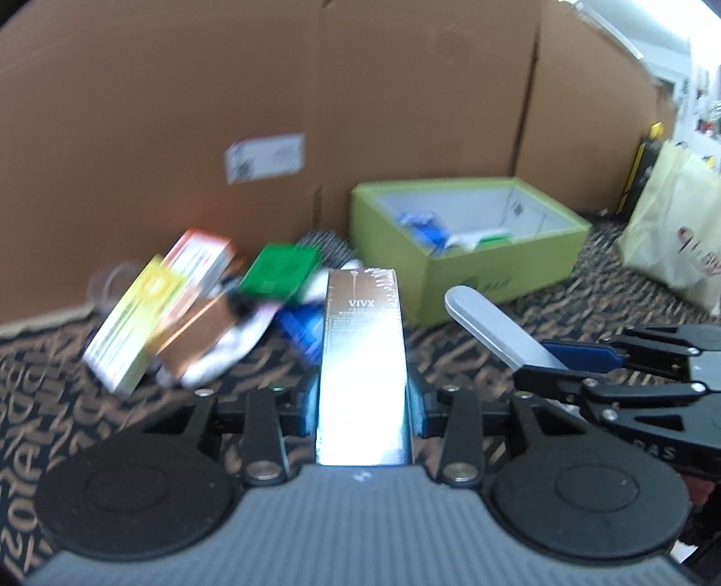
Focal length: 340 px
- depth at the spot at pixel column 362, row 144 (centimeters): 40.8
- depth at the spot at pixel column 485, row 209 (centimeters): 53.2
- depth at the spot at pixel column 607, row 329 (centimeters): 36.9
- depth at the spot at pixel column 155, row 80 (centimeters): 25.4
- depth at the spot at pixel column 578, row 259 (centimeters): 51.6
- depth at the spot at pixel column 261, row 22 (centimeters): 26.6
